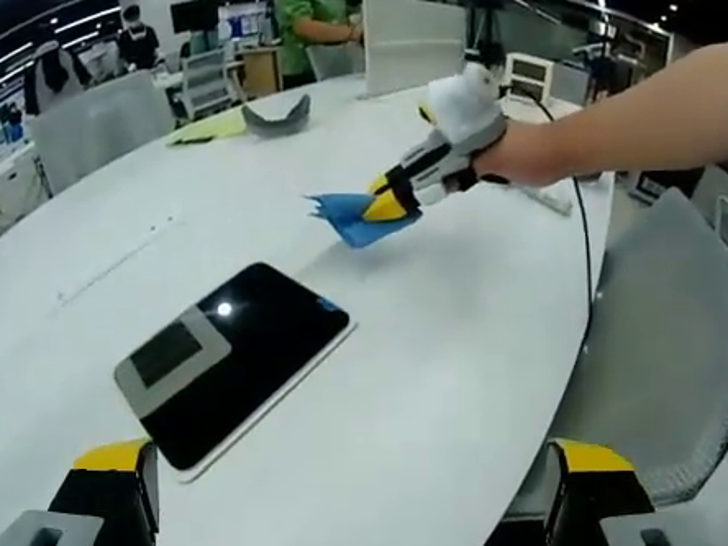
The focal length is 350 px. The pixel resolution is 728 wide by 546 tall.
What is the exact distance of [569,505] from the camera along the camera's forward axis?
0.063 m

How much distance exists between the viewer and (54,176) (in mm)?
717

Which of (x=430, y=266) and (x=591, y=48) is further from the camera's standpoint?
(x=591, y=48)

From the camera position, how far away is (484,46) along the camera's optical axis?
167.4cm

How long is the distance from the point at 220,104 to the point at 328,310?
306.8 cm

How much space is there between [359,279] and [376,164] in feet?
1.043

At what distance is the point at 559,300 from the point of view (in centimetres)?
37.5

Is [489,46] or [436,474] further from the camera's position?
[489,46]

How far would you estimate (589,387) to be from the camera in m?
0.276

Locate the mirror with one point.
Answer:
[233, 361]

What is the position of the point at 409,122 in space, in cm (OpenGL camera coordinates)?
(12.1, 39.5, -84.8)

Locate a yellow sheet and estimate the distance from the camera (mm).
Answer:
(207, 127), 916 mm

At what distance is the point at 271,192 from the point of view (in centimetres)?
56.9

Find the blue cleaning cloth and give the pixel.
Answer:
(353, 217)

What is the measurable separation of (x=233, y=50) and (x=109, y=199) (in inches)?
196.56

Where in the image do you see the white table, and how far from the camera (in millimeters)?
(453, 384), 300 millimeters

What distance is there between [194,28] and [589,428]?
4.184m

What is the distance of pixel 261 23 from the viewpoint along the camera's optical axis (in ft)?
15.314

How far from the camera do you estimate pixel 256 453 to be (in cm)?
25.0

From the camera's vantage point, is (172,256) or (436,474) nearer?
(436,474)

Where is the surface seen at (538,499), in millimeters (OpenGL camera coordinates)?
(143, -175, -207)
